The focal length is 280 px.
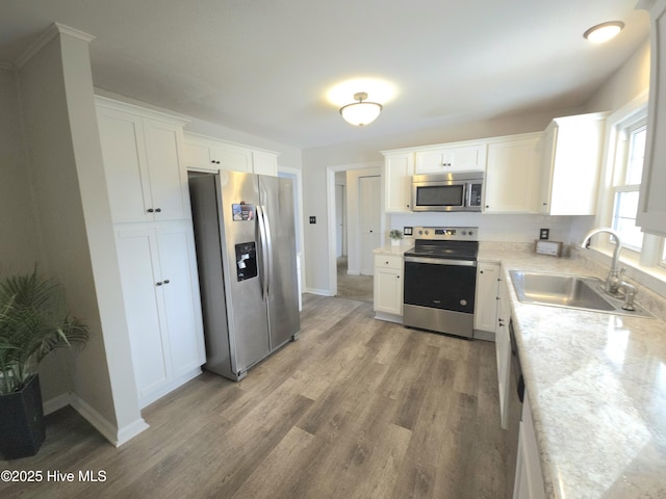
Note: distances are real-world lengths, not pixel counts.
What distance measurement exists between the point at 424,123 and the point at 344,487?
3.38 m

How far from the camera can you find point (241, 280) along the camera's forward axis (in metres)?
2.38

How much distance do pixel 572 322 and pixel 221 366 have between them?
2515 millimetres

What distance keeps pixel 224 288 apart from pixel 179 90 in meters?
1.64

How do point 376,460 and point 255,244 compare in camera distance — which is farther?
point 255,244

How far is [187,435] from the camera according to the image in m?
1.84

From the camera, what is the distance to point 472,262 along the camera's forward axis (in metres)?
2.81

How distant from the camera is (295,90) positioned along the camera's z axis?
2.27 meters

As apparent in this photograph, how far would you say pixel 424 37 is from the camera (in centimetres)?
161

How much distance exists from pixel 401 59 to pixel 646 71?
144 cm

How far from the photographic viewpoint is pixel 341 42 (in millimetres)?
1630

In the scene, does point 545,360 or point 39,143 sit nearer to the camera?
point 545,360

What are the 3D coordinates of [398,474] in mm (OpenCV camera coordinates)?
(358, 1241, 1534)

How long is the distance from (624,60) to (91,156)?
3.47 m

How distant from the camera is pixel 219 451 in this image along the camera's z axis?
5.63 ft

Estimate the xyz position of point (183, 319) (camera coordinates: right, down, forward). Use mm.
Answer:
(-1240, 583, 2312)

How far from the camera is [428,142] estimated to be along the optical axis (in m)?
3.52

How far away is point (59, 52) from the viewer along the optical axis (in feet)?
4.84

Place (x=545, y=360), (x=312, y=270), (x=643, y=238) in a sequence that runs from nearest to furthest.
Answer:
(x=545, y=360) < (x=643, y=238) < (x=312, y=270)

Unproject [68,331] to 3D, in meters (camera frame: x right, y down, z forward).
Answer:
(-1.67, 0.51, 1.75)

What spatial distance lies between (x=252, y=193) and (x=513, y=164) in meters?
2.64

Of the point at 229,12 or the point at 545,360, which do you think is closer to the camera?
the point at 545,360

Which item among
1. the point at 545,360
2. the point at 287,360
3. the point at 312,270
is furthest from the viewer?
the point at 312,270
